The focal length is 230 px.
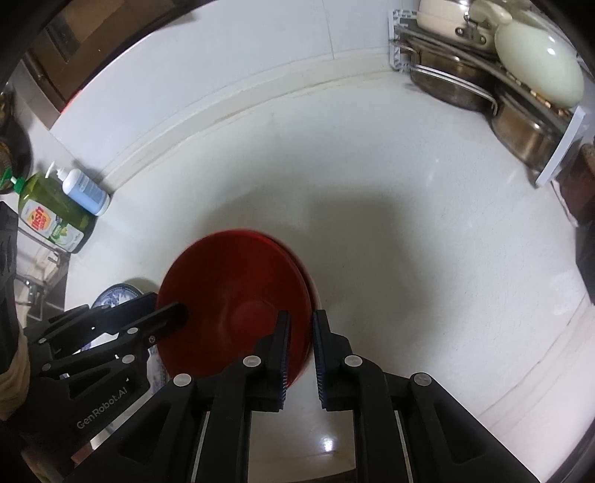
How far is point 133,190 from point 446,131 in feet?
1.879

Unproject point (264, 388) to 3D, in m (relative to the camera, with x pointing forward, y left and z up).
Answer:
(0.071, 0.013, -0.047)

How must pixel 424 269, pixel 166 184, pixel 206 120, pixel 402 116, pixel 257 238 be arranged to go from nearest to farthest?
1. pixel 257 238
2. pixel 424 269
3. pixel 402 116
4. pixel 166 184
5. pixel 206 120

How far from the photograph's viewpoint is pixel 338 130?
295mm

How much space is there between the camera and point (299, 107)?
0.338m

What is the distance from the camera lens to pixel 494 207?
0.660ft

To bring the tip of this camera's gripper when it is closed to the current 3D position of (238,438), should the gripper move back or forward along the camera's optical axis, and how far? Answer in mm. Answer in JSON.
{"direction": "back", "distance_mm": 86}

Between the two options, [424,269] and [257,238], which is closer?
[257,238]

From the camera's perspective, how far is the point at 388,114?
0.293m

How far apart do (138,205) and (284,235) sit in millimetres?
300

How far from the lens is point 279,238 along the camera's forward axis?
0.241 metres

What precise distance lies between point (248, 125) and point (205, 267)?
296 mm

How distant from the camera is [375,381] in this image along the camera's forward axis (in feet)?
0.215

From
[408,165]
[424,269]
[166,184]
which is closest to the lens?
[424,269]

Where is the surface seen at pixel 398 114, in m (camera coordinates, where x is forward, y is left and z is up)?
(0.290, -0.154, 0.223)

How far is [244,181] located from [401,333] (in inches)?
10.04

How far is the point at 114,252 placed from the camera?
302 mm

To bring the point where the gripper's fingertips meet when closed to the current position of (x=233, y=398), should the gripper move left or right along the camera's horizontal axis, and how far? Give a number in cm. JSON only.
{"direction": "left", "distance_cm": 2.2}

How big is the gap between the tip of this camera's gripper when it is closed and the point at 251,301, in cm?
6.6

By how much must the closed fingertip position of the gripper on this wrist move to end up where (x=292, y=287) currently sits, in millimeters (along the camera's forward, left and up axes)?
(23, 7, 15)

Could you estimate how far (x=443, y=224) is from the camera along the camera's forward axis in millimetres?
208

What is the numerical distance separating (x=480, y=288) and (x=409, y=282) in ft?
0.262

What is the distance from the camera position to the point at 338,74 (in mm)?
356

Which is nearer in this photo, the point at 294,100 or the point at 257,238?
the point at 257,238

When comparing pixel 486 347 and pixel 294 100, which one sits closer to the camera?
pixel 486 347

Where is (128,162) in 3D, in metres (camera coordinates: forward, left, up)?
(0.353, 0.366, 0.198)

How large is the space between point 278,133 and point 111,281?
36.0cm
